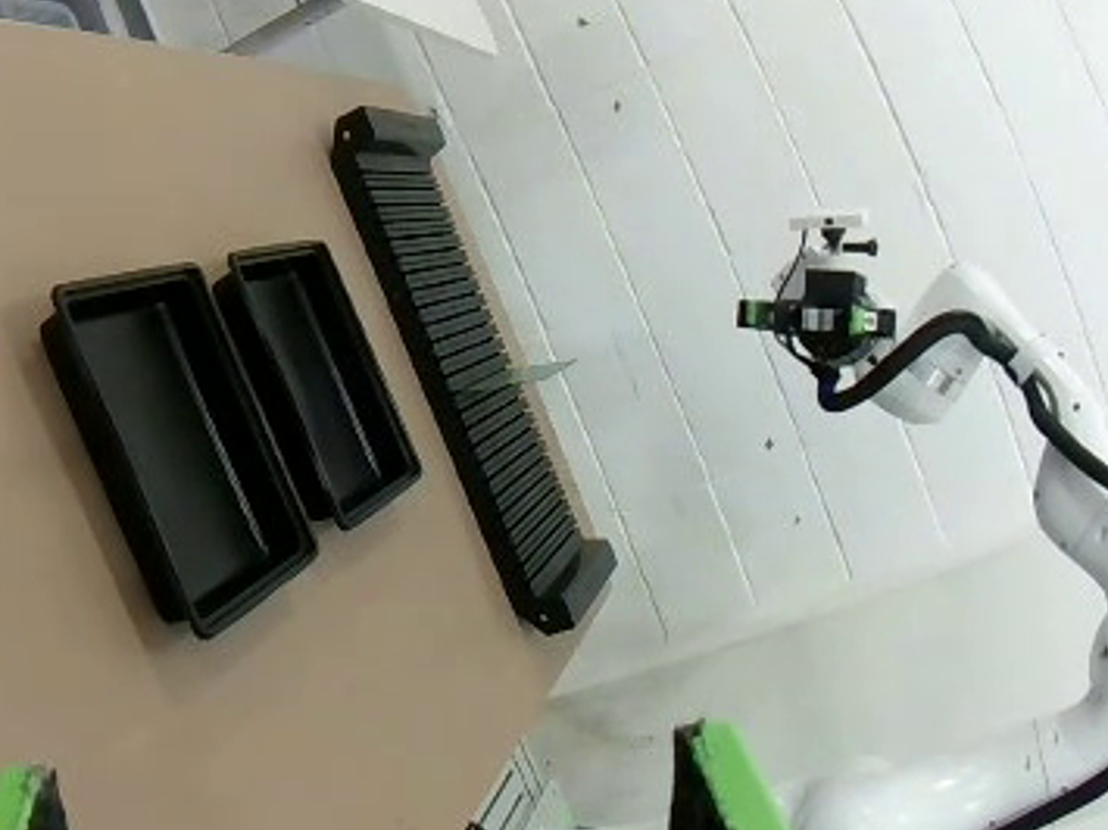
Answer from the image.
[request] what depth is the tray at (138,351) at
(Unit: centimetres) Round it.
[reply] 62
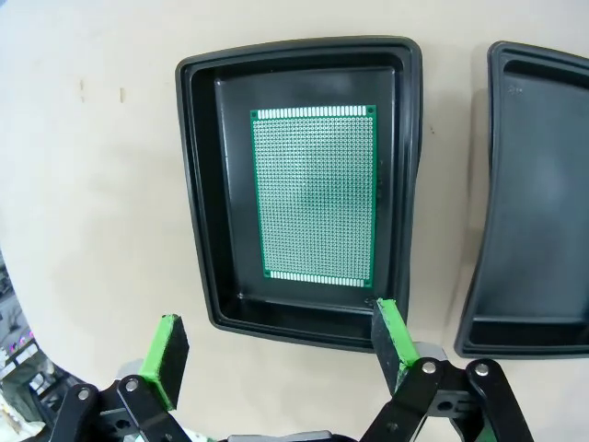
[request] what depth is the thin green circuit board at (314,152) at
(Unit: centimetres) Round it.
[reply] 20
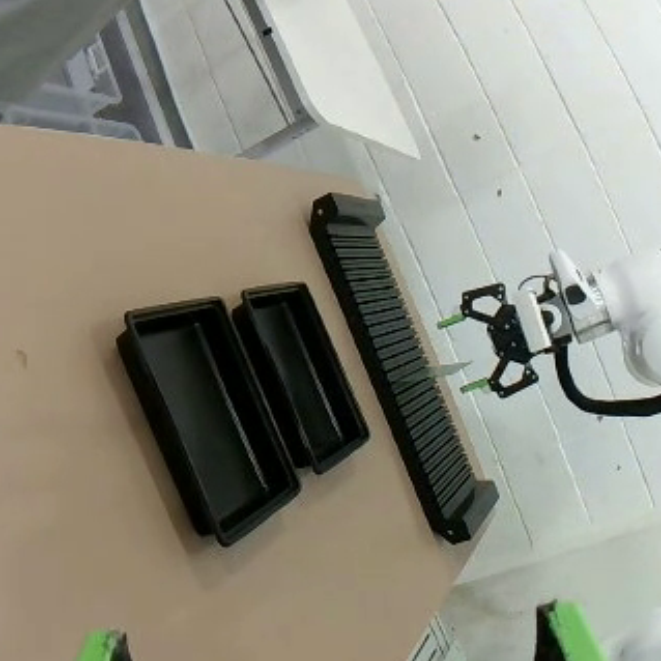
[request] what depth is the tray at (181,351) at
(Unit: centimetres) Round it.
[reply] 62
